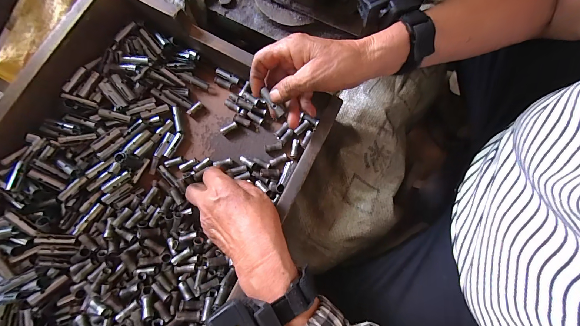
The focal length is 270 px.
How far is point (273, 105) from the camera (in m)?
0.30
